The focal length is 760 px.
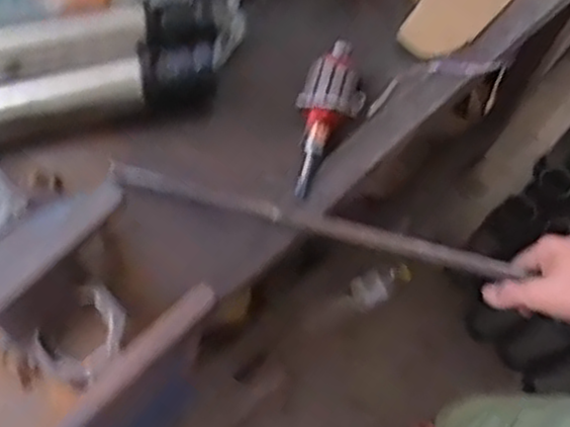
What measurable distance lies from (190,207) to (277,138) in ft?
0.415

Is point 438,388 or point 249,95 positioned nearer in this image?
point 249,95

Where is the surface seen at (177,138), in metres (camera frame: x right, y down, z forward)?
(-0.119, -0.083, 0.834)

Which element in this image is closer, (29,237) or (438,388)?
(29,237)

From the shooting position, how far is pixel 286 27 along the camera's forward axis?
886 mm

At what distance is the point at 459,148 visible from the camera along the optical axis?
1.398m

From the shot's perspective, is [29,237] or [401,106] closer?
[29,237]

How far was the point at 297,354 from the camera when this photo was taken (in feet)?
4.732

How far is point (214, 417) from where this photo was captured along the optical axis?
55.40 inches

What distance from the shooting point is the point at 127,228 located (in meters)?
0.841

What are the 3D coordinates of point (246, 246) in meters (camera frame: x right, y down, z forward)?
(-0.042, 0.035, 0.819)

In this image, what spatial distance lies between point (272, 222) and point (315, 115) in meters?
0.132

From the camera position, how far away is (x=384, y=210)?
1.433 metres

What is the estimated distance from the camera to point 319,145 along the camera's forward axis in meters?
0.813

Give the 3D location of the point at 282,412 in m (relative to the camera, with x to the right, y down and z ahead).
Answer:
(-0.005, 0.368, 1.430)

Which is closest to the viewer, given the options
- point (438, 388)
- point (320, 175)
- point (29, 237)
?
point (29, 237)

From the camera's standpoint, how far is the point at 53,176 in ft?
2.642

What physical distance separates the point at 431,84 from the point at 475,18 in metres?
0.097

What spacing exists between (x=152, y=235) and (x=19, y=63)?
0.232m

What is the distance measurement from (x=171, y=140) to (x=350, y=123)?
0.647 ft

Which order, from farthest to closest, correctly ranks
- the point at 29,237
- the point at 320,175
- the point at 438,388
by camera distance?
the point at 438,388 → the point at 320,175 → the point at 29,237

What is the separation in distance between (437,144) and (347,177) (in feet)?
2.062

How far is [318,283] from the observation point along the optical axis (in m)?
1.498
